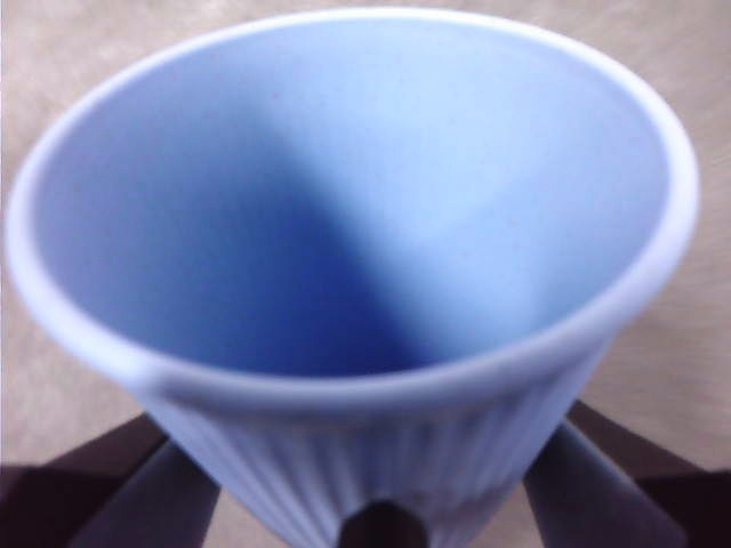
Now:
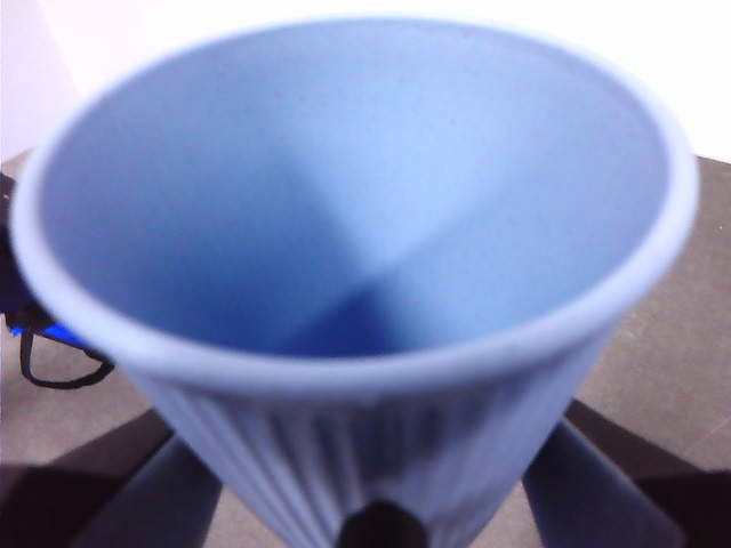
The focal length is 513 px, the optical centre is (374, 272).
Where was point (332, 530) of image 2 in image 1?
moved
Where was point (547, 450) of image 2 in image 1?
on the gripper
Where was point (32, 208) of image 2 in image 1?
moved
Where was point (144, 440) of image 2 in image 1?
on the gripper
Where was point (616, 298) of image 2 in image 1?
moved
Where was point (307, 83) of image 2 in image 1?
moved
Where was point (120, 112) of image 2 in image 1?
moved
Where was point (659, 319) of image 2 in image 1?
out of view
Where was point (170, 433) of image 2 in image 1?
on the gripper
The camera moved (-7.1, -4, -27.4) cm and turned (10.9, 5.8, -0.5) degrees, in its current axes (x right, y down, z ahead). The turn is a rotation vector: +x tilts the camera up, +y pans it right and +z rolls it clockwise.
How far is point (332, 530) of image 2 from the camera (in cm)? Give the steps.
Same point in image 1: it moved, so can't triangulate
Depth by eye ≈ 8.1 cm
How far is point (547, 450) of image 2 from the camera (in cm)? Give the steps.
Same point in image 1: it moves with the camera, so can't triangulate
Depth by eye ≈ 9.9 cm
